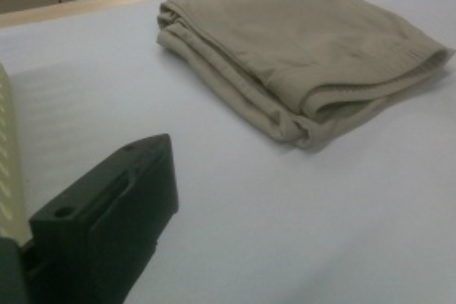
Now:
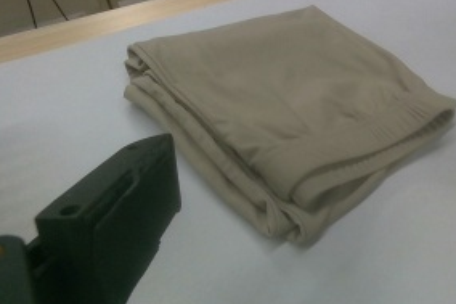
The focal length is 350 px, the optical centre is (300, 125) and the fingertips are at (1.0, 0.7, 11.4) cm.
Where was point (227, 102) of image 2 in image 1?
[247, 43]
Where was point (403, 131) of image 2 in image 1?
[402, 68]
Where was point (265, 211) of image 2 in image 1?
[278, 121]
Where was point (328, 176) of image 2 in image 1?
[334, 94]
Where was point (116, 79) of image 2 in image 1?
[147, 33]
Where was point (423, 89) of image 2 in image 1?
[420, 36]
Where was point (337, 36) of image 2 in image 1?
[346, 1]
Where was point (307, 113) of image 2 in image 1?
[317, 53]
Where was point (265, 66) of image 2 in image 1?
[281, 21]
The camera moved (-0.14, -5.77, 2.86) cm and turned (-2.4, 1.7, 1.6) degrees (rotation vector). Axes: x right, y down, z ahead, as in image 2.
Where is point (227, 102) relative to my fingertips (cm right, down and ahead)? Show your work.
In image 1: (247, 43)
Lens distortion: small
Corrected for the turn = (247, 43) rotated by (2.4, -1.7, -1.6) degrees = (233, 29)
Disparity in y = 29 - 102 = -73 px
Pixels from centre = 29 - 125 = -96 px
Depth = (focal length * move down - pixels from centre * move ahead) / disparity = (350 * (-5.77) - (-96) * 2.86) / (-73) = (-2019.5 - (-274.56)) / (-73) = -1744.94 / (-73) = 23.9 cm
Right of the camera = (x - centre x) * depth / focal length = (227 - 300) * 23.9 / 350 = -5.0 cm
Down from the camera = (y - centre y) * depth / focal length = (102 - 125) * 23.9 / 350 = -1.6 cm
From the fingertips = (right, down, depth) - fingertips = (-5.0, -1.6, 23.9) - (1.0, 0.7, 11.4) = (-6.0, -2.3, 12.5) cm
Would the fingertips close on that exact spot? no
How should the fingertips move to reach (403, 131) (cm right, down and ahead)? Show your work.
In image 1: (402, 68)
Lens distortion: small
Corrected for the turn = (402, 68) rotated by (2.4, -1.7, -1.6) degrees = (390, 51)
Disparity in y = 51 - 131 = -80 px
Pixels from centre = 51 - 125 = -74 px
Depth = (focal length * move down - pixels from centre * move ahead) / disparity = (350 * (-5.77) - (-74) * 2.86) / (-80) = (-2019.5 - (-211.64)) / (-80) = -1807.86 / (-80) = 22.6 cm
Right of the camera = (x - centre x) * depth / focal length = (403 - 300) * 22.6 / 350 = 6.7 cm
Down from the camera = (y - centre y) * depth / focal length = (131 - 125) * 22.6 / 350 = 0.4 cm
From the fingertips = (right, down, depth) - fingertips = (6.7, 0.4, 22.6) - (1.0, 0.7, 11.4) = (5.7, -0.3, 11.2) cm
Would the fingertips close on that exact spot? no
